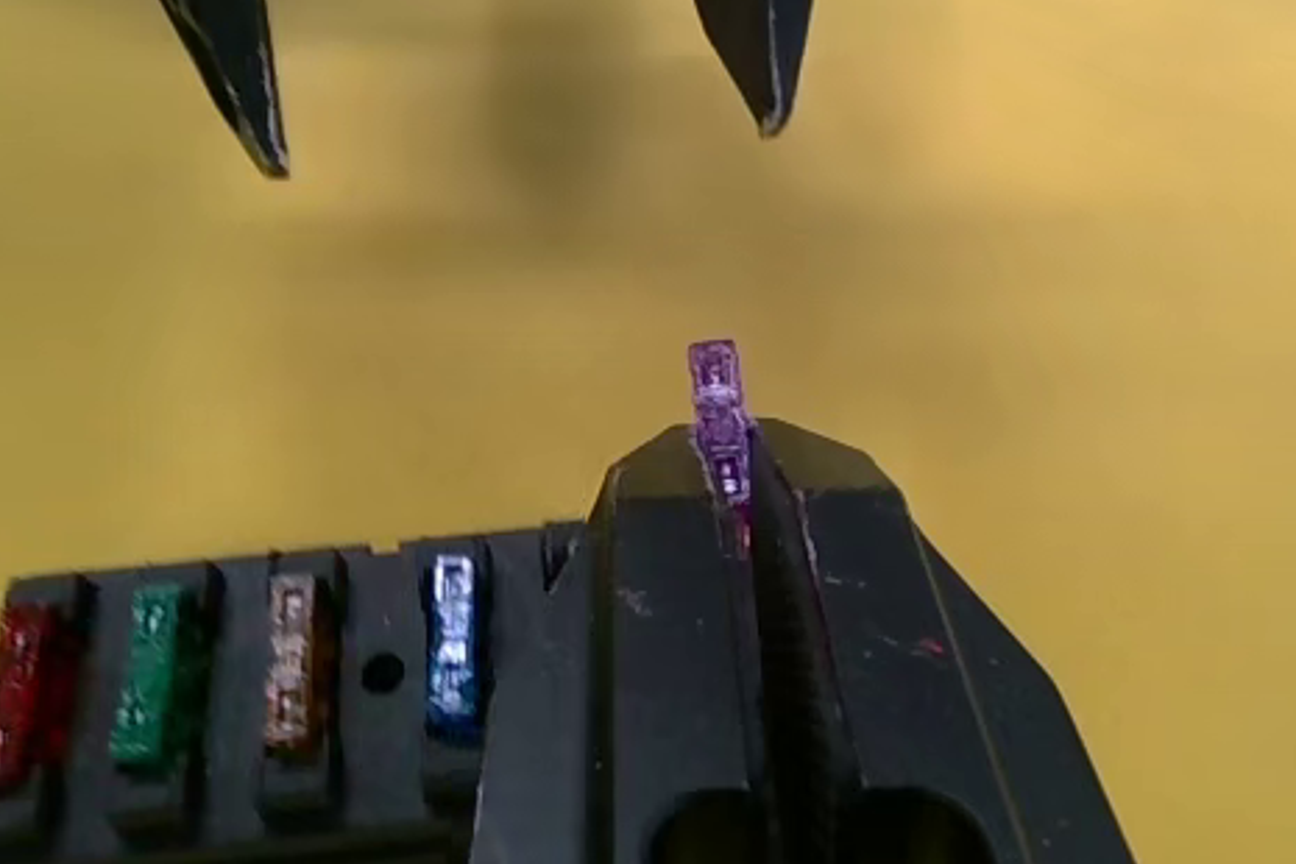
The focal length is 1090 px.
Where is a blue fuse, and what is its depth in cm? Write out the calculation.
Location: (458, 617)
Edge pixels: (455, 556), (455, 739)
Apparent size = 739 - 556 = 183 px
Actual size ~ 2.2 cm
Distance = focal length * actual size / apparent size = 1090 * 2.2 / 183 = 13.1 cm
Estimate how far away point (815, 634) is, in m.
0.067
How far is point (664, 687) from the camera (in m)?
0.062
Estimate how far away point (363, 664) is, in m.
0.129
